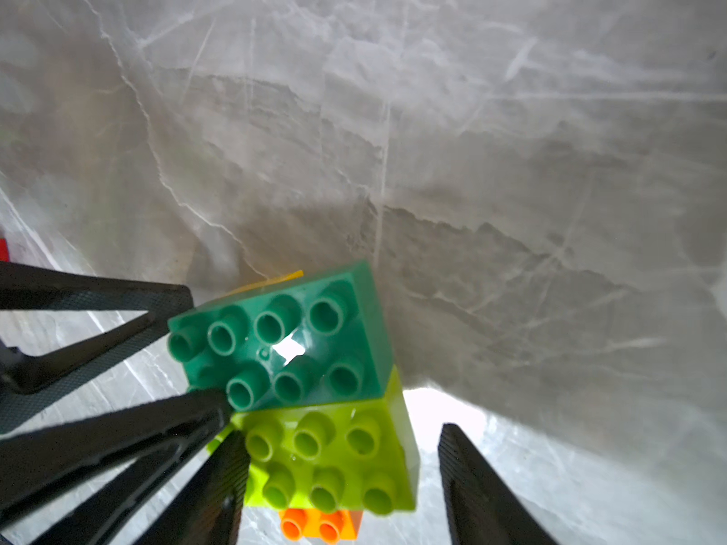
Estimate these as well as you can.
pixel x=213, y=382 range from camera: 0.090 m
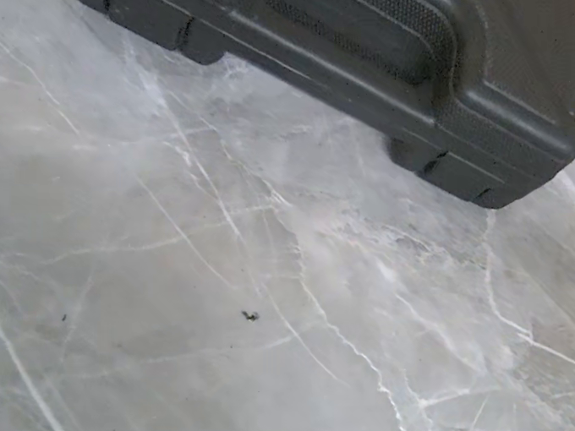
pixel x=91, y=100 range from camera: 0.246 m
